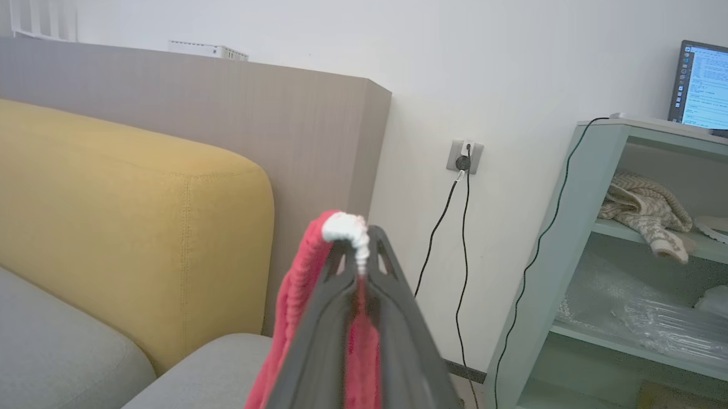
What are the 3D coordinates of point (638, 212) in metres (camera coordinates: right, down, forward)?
(0.604, 0.018, 0.656)

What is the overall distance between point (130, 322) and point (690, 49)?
135.2 cm

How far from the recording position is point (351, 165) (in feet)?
2.401

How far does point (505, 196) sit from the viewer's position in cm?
90.8

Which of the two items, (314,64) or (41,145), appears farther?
(314,64)

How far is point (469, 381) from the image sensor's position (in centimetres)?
103.9

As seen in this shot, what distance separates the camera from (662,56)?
74.5 centimetres

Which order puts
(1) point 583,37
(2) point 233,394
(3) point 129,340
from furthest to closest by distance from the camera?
(1) point 583,37
(3) point 129,340
(2) point 233,394

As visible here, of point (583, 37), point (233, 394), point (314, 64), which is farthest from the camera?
point (314, 64)

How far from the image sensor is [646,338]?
698 mm

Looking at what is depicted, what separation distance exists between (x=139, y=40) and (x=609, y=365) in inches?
74.81

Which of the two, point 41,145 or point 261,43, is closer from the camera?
point 41,145

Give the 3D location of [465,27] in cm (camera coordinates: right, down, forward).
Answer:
(28.2, -49.2, 84.7)

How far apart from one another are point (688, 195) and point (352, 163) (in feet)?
2.831

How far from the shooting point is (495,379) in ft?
2.946

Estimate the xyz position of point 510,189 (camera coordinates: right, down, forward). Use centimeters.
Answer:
(43.2, -4.4, 90.1)

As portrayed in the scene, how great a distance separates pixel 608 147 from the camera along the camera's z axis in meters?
0.600

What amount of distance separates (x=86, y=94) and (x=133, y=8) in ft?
1.412

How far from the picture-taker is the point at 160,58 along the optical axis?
786mm

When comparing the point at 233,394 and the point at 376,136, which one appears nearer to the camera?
the point at 233,394

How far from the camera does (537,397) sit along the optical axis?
82.0 cm

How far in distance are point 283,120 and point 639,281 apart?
105.2 centimetres

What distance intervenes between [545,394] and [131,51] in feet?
4.916
